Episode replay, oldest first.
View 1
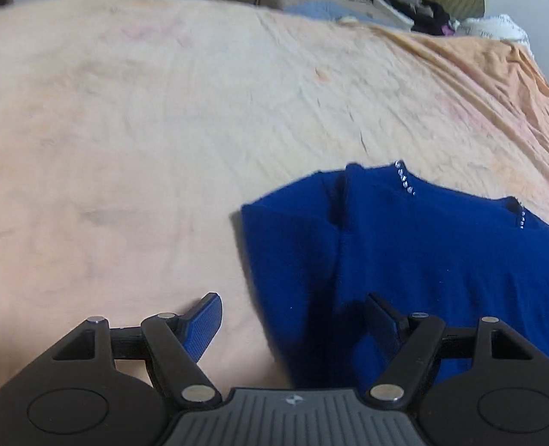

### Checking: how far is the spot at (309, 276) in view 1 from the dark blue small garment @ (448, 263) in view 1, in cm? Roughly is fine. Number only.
11

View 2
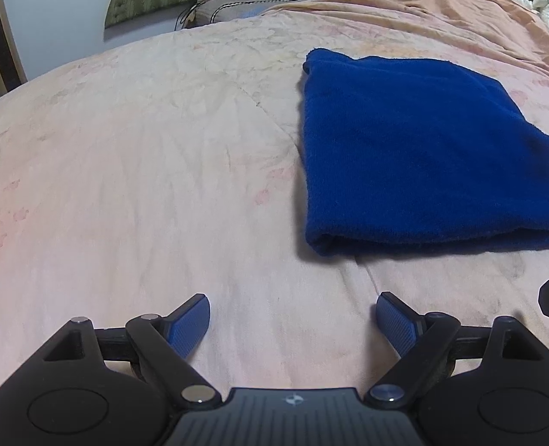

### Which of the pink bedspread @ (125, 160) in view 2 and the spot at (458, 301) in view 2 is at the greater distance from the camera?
pink bedspread @ (125, 160) in view 2

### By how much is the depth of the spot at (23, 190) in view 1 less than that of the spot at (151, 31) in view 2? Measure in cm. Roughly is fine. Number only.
102

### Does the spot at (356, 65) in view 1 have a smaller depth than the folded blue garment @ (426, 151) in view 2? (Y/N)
N

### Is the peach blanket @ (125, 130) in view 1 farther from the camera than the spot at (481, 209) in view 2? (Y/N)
Y

